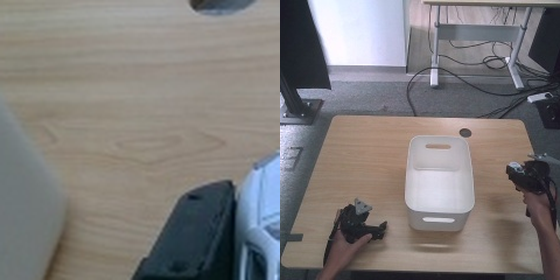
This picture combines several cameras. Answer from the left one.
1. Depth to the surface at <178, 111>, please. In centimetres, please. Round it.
32 centimetres.
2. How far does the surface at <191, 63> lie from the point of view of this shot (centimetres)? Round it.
34 centimetres.
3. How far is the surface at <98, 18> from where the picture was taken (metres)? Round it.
0.40 metres.
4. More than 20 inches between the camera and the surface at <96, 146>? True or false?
False.
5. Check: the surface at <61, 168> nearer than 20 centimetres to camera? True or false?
False.
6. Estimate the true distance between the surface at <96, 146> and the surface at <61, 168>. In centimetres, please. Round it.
2 centimetres.
